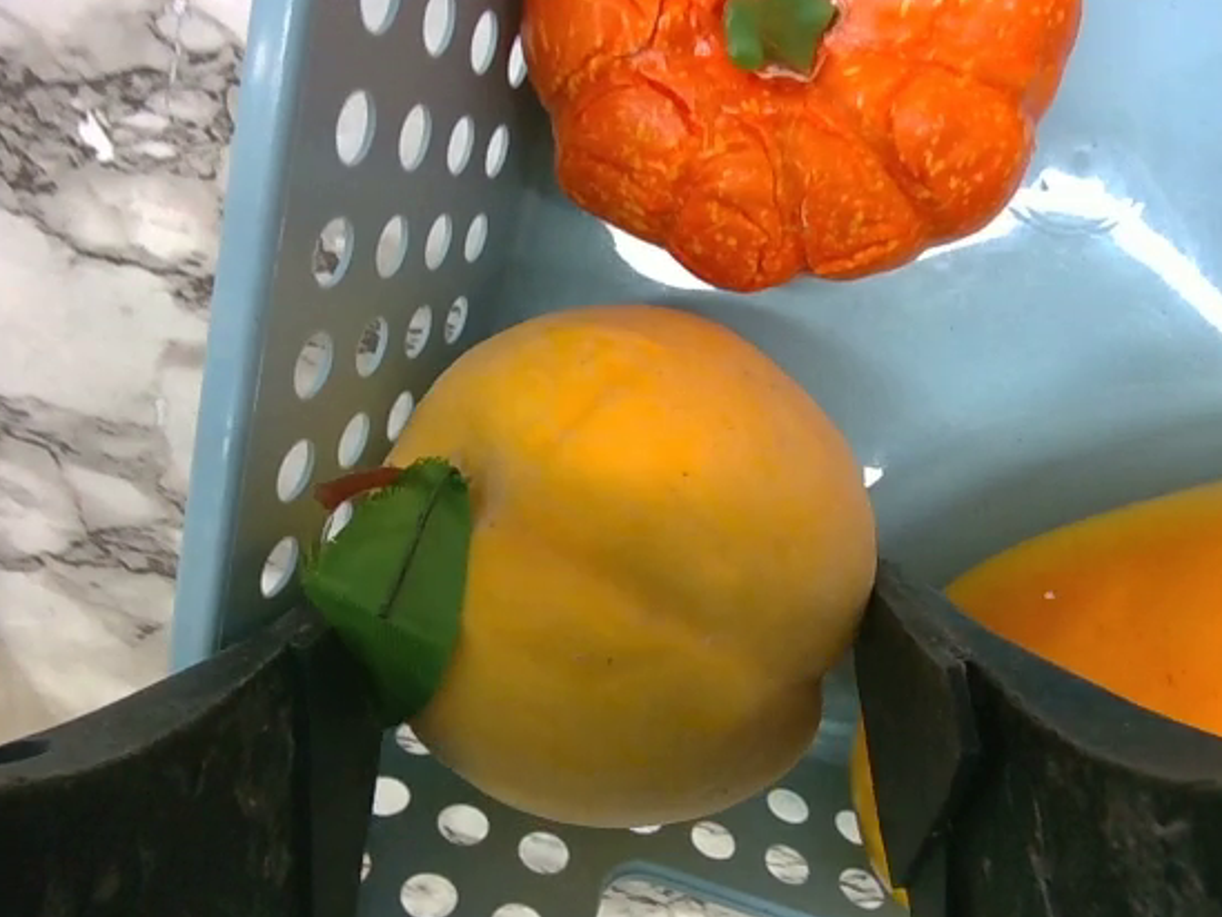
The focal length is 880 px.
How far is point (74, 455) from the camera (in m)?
0.199
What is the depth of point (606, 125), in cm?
11.8
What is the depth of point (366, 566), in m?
0.102
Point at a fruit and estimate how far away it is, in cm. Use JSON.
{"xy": [646, 535], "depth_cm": 10.6}
